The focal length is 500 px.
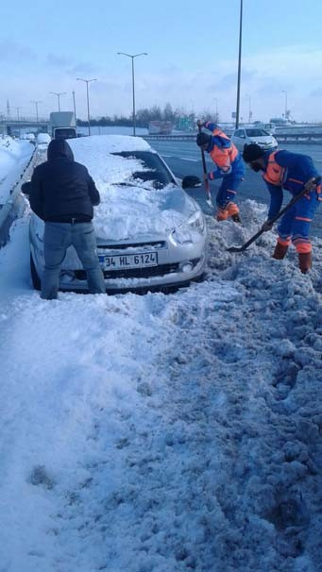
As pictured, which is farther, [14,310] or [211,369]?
[14,310]

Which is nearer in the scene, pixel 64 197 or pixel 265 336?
pixel 265 336

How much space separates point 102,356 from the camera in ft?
12.1

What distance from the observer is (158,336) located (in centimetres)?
407

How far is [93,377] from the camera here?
3.36 m

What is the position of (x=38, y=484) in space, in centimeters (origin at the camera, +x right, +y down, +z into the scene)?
(-61, 99, 252)

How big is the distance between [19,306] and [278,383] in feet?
7.98

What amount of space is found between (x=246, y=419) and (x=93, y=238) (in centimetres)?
255

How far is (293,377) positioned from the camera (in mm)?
3359

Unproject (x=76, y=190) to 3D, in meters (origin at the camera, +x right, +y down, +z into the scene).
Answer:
(-0.80, -0.90, 4.73)

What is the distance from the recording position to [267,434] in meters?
2.76

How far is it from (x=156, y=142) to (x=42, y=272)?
53.4 meters

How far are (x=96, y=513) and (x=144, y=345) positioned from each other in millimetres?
1688

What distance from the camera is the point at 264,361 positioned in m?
3.58

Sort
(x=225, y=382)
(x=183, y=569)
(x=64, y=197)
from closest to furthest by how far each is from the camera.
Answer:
(x=183, y=569), (x=225, y=382), (x=64, y=197)

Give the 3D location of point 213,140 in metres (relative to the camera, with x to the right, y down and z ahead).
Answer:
(0.81, -2.25, 7.75)

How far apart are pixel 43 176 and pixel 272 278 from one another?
2.45m

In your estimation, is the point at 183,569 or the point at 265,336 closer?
the point at 183,569

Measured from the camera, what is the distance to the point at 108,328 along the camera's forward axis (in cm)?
411

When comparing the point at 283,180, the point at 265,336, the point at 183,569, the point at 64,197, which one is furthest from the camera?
the point at 283,180

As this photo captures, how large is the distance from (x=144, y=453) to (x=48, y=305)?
2165 mm

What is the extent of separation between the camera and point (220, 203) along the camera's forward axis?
8.03m

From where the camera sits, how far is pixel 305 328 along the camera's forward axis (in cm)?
392
